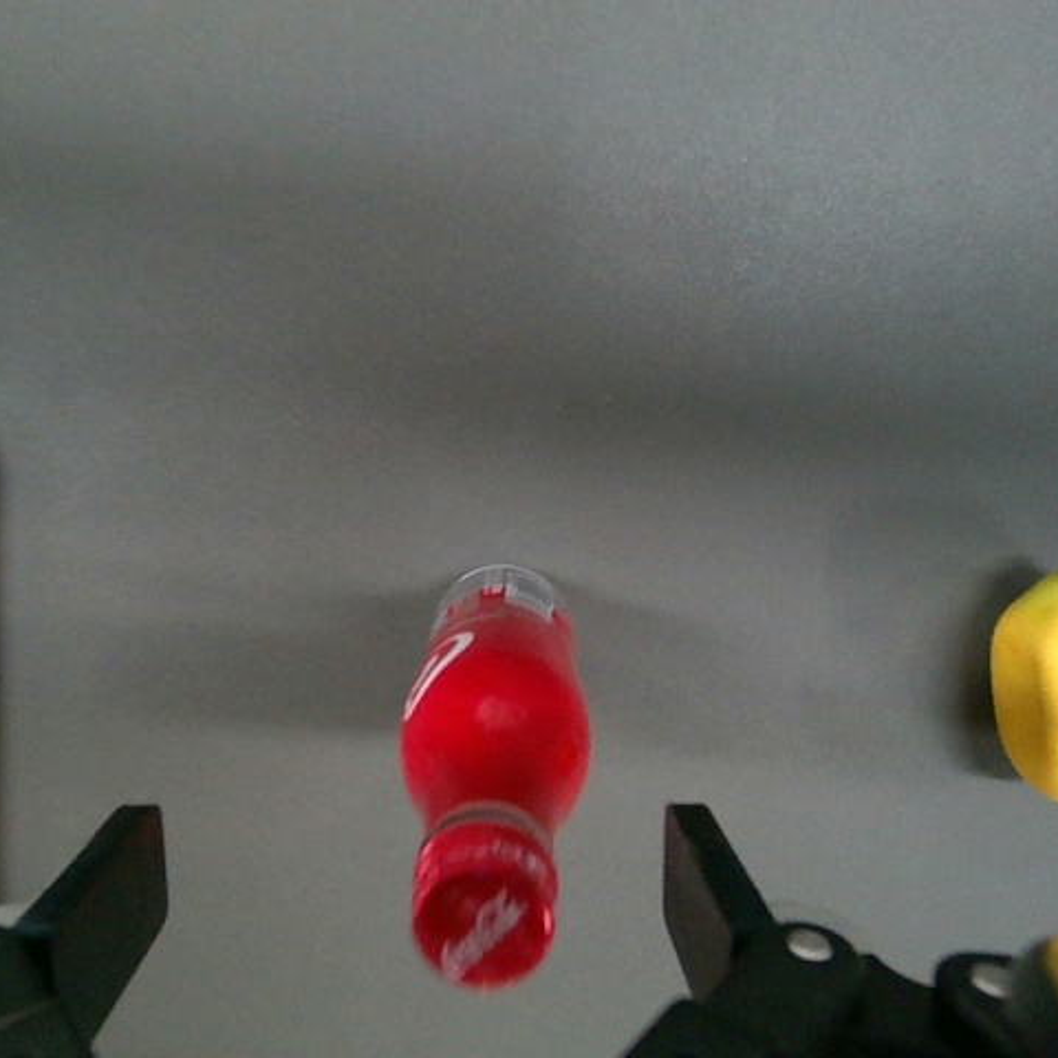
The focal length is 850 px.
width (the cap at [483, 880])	2.5 cm
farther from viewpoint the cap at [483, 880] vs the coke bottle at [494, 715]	The coke bottle
